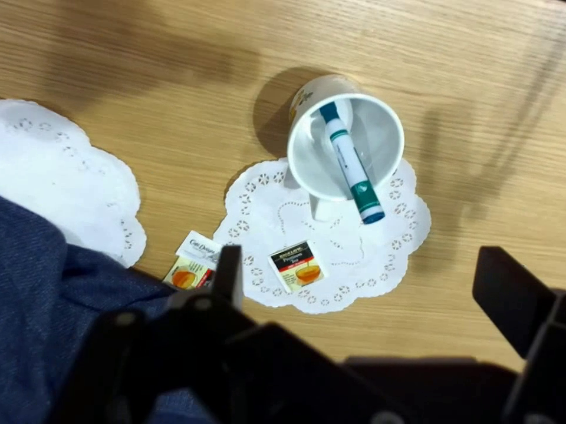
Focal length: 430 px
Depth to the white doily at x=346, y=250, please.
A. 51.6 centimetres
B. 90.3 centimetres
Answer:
A.
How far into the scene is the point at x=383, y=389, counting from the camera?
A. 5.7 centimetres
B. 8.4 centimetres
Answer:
B.
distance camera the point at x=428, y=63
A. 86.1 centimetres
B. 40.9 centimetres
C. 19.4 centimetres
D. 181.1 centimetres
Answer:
B.
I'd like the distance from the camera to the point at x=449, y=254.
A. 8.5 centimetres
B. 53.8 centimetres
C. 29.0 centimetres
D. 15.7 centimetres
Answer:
B.
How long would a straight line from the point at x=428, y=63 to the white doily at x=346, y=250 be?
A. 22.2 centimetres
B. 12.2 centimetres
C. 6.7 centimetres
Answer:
A.
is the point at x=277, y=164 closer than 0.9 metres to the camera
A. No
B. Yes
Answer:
B.
